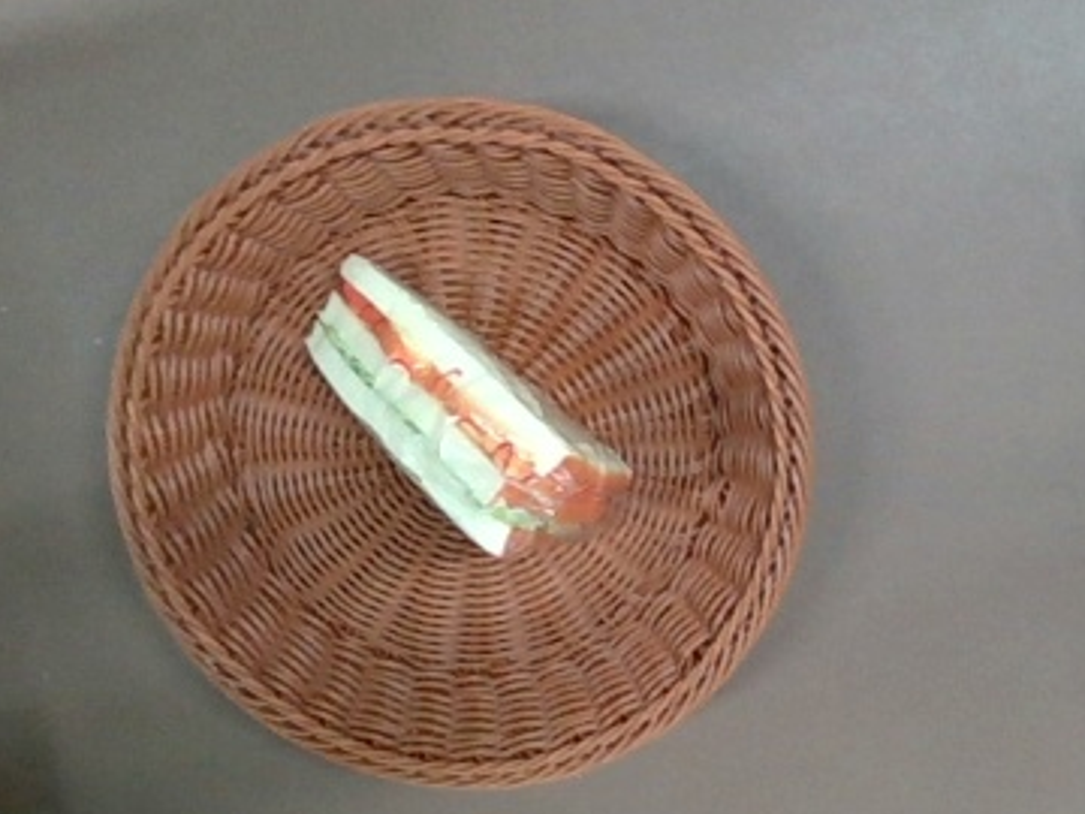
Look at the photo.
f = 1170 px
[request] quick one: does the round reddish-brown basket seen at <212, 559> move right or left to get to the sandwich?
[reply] right
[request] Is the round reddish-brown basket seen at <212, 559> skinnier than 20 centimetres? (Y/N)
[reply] N.
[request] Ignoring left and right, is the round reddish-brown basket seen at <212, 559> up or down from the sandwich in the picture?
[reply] down
